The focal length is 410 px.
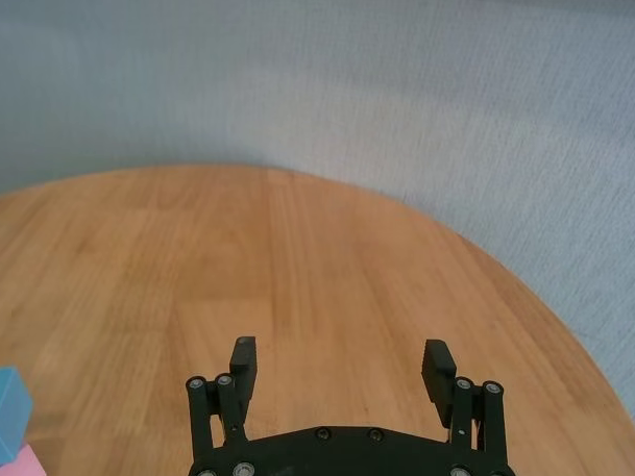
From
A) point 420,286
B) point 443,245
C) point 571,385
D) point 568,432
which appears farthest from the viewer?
point 443,245

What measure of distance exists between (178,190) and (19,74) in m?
0.39

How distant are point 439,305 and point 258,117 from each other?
1.039 ft

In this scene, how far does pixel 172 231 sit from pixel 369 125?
240mm

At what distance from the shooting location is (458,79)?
403 millimetres

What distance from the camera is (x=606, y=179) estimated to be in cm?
39.9

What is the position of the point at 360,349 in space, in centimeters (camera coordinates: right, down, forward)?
(3.0, 7.9, 29.1)

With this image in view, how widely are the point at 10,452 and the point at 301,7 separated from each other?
0.43 metres

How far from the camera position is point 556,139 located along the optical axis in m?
0.40

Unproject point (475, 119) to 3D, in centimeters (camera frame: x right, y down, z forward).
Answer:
(16.0, -12.0, 41.6)

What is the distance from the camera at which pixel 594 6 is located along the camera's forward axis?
0.34m

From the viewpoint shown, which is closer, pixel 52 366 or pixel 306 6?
pixel 52 366

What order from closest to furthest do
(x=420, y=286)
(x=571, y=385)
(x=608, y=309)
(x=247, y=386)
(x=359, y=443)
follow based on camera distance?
1. (x=359, y=443)
2. (x=247, y=386)
3. (x=571, y=385)
4. (x=420, y=286)
5. (x=608, y=309)

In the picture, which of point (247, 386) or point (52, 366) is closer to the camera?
point (247, 386)

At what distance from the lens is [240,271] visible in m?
0.35

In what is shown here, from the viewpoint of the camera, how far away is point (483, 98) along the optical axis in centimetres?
40.4

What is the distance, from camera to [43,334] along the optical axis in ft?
0.91

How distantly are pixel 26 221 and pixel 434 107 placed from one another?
1.363 ft

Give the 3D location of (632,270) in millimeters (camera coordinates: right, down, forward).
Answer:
(330, 34, 431)

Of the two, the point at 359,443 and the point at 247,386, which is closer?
the point at 359,443

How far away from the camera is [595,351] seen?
49.1 cm

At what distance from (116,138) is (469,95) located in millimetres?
496

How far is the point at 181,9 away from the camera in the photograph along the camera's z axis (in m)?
0.47
